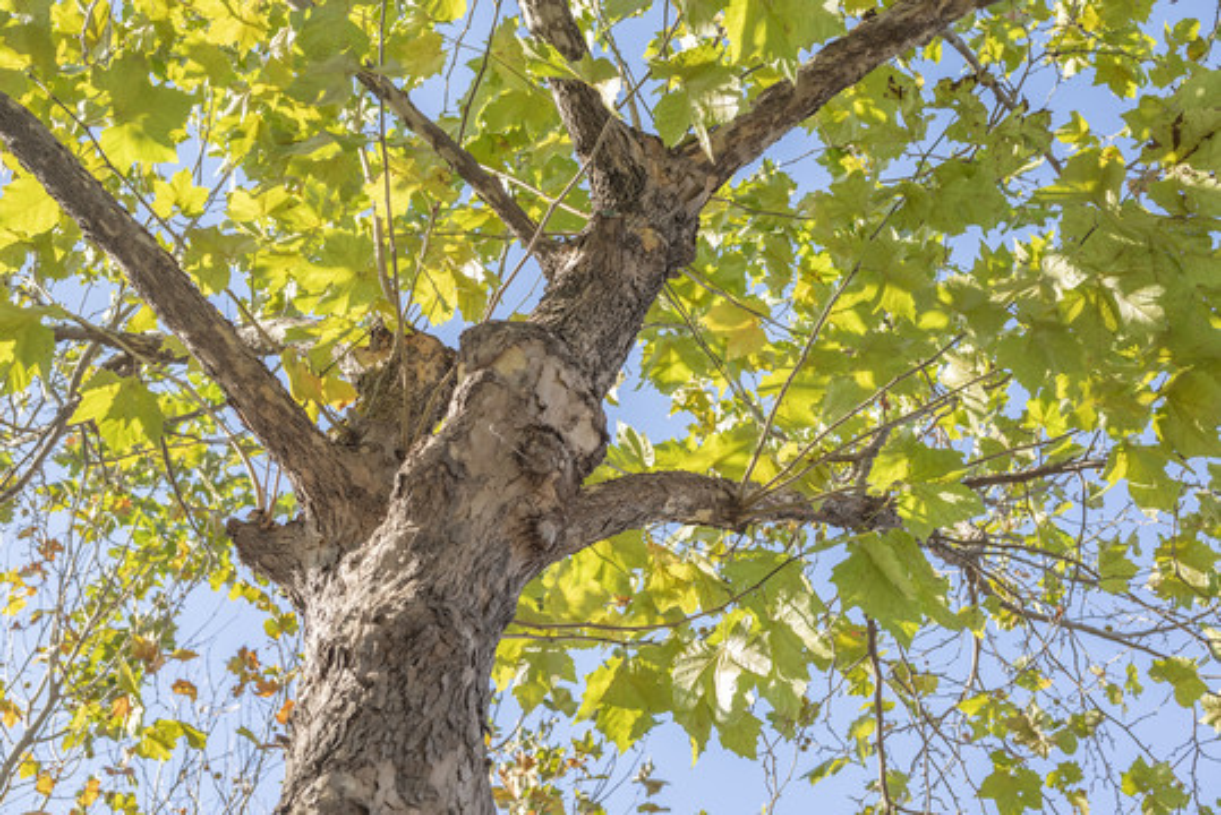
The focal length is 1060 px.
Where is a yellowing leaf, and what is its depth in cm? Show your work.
Pixel: (121, 410)
Opposite edges: (84, 392), (159, 433)
Span in the image = sqrt((159 - 84)^2 + (433 - 392)^2) = 85 px
Actual span: about 14.6 cm
Depth = focal length * actual span / span in the image = 1060 * 14.6 / 85 = 182.1 cm
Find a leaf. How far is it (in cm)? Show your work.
Pixel: (893, 582)
Opposite edges: (850, 551), (957, 625)
Span in the image = sqrt((957 - 850)^2 + (625 - 551)^2) = 130 px
Actual span: about 21.2 cm
Depth = focal length * actual span / span in the image = 1060 * 21.2 / 130 = 172.9 cm
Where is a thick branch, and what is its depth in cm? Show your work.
Pixel: (737, 505)
Opposite edges: (569, 515), (1104, 465)
Span in the image = sqrt((1104 - 569)^2 + (515 - 465)^2) = 537 px
Actual span: about 92.3 cm
Depth = focal length * actual span / span in the image = 1060 * 92.3 / 537 = 182.2 cm
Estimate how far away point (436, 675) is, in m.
1.382
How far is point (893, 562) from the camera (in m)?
1.684
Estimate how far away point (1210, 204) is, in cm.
164.5
